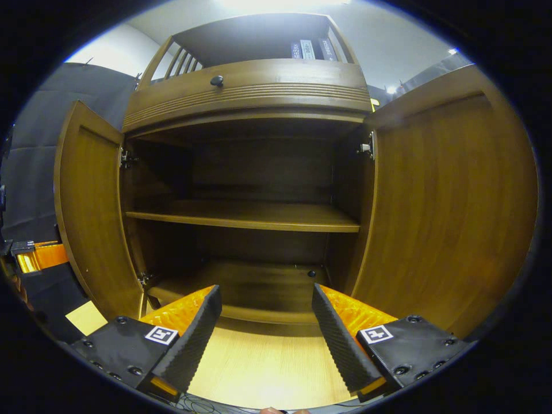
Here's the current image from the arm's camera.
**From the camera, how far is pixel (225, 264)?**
674 millimeters

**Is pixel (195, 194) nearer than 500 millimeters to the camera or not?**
no

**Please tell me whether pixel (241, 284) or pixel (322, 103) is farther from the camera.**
pixel (241, 284)

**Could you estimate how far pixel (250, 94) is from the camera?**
270 millimeters

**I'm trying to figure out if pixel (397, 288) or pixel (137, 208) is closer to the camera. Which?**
pixel (397, 288)

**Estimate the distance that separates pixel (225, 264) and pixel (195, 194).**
341 millimeters

